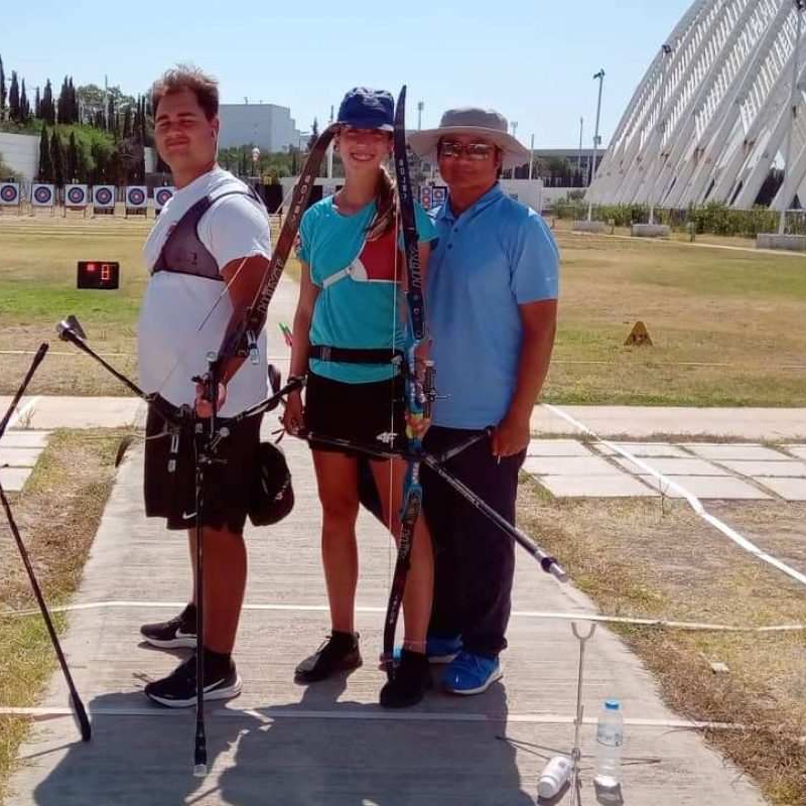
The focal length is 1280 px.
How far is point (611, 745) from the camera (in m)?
3.26
